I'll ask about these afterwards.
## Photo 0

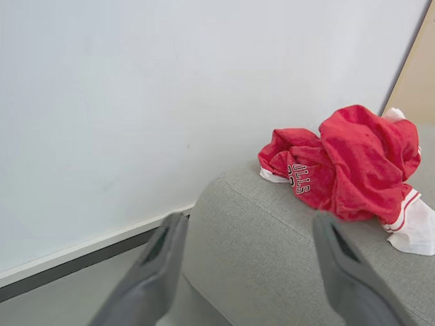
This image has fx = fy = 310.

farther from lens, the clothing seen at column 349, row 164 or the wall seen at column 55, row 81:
wall
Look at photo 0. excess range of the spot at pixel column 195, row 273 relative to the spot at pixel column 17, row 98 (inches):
3.2
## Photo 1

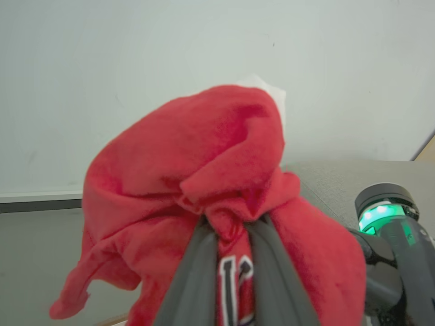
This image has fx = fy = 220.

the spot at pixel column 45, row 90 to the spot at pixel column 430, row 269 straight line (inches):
27.3
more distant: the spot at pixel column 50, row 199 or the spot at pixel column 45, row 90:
spot at pixel column 50, row 199
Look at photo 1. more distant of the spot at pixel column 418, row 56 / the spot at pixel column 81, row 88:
spot at pixel column 418, row 56
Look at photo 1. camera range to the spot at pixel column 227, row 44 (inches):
24.1
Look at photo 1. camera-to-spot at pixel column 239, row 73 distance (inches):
26.5
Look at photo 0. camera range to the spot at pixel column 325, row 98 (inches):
45.8
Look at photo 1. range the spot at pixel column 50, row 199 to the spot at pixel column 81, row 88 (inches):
13.9
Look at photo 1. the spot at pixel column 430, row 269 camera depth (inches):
4.1
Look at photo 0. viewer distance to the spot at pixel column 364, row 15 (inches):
42.8
